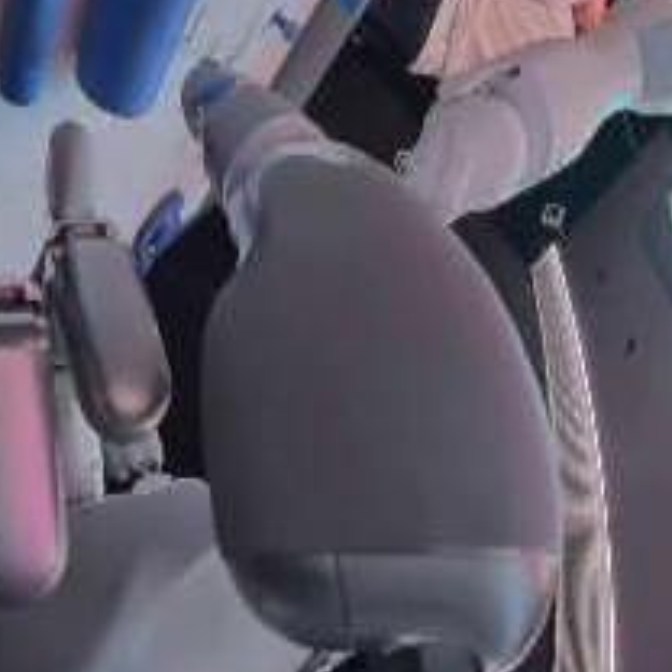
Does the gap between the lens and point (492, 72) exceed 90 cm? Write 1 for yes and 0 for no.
0
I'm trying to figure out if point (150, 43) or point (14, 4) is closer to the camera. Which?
point (14, 4)
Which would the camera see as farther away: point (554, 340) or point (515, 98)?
point (554, 340)
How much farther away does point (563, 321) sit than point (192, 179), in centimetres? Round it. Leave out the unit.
233
